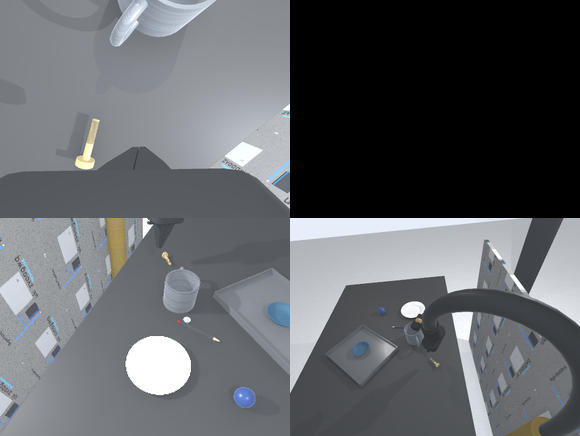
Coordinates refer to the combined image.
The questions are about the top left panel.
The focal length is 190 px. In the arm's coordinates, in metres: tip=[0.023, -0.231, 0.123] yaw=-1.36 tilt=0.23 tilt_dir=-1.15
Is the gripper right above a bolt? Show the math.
Bolt: pixel (86, 158)
Where the gripper would land: (128, 133)
Gap right in the picture ~ -0.047 m
Gap up in the picture ~ -0.021 m
Picture right, in the arm's axes = (cos(yaw), sin(yaw)) = (cos(-1.36), sin(-1.36)) = (0.209, -0.978)
Picture up, in the arm's axes = (-sin(yaw), cos(yaw)) = (0.978, 0.209)
Move = gap right * picture right + gap up * picture up = -0.047 * (0.209, -0.978) + (-0.021) * (0.978, 0.209) = (-0.030, 0.042) m
Goal = tip + move = (0.023, -0.231) + (-0.030, 0.042) = (-0.007, -0.189) m
Length of the move = sqrt((-0.030)**2 + 0.042**2) = 0.052 m
Lined up (within 0.02 m)? 0.052 >= 0.02, so no
